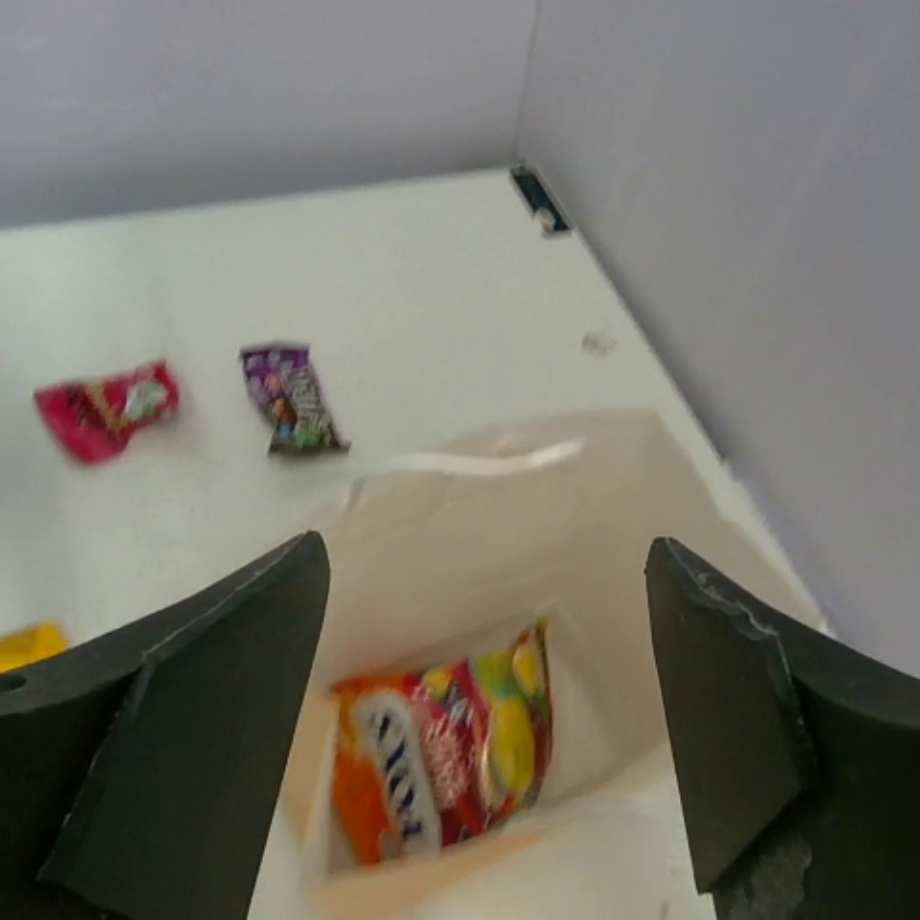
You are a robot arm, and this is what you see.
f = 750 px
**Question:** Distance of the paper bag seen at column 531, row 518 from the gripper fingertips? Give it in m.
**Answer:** Close to 0.244m.

